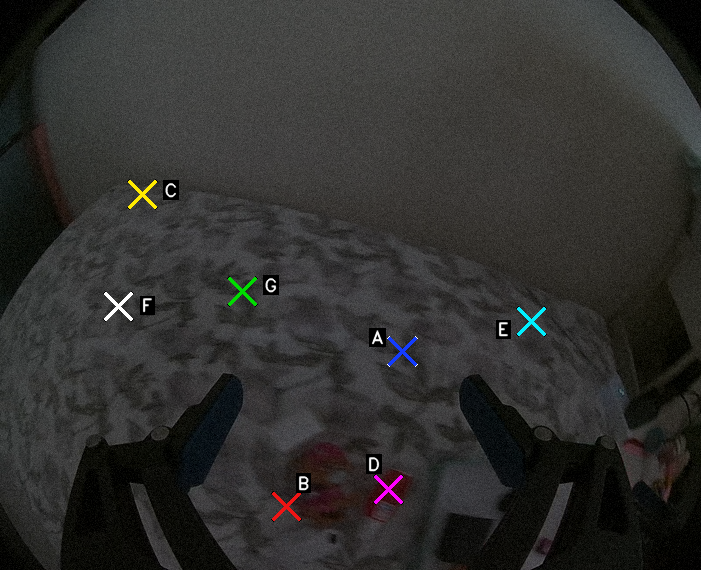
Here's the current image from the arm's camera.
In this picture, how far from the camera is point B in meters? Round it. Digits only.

0.19

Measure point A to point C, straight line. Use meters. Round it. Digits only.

0.65

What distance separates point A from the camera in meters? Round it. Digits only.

0.30

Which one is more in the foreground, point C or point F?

point F

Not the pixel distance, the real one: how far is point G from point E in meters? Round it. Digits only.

0.42

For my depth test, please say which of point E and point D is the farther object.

point E

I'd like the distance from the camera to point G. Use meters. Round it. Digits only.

0.33

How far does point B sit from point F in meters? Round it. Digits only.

0.35

